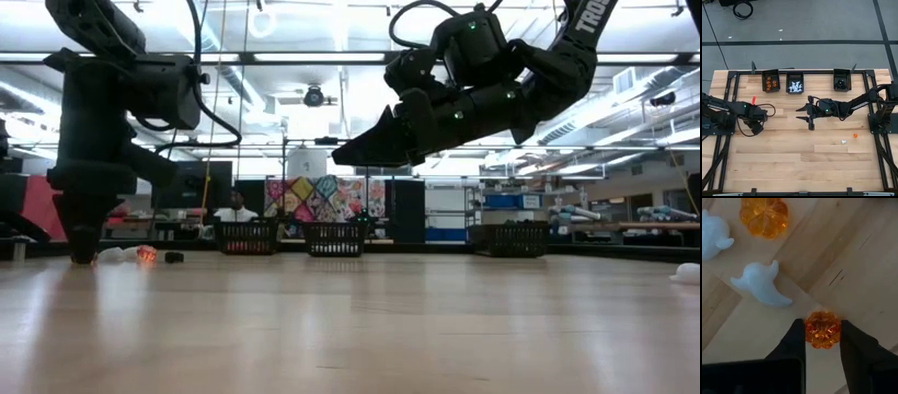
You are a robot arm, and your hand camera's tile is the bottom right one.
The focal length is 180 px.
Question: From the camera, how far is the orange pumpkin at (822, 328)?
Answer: 9.3 cm.

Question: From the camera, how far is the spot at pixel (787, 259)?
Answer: 8.9 cm.

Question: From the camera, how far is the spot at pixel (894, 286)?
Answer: 8.5 cm.

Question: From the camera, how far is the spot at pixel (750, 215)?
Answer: 8.2 cm.

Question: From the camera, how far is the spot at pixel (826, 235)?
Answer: 8.2 cm.

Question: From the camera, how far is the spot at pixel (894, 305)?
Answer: 8.8 cm.

